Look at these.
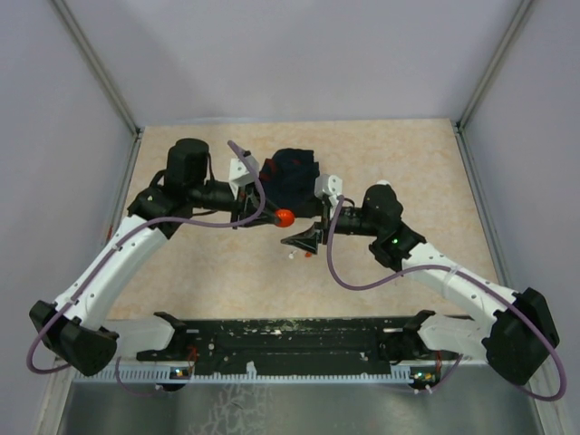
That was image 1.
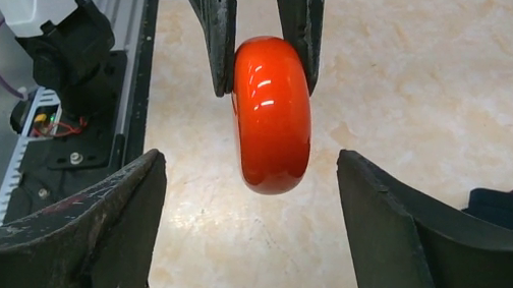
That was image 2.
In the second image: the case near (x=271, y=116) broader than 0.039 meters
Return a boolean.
false
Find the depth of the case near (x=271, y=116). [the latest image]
approximately 0.104 meters
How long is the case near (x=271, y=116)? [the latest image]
approximately 0.046 meters
